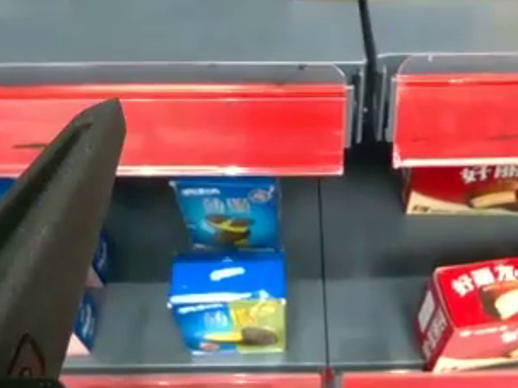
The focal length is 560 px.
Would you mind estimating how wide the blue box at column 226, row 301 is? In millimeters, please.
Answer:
94mm
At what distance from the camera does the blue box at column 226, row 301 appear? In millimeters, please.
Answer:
451mm
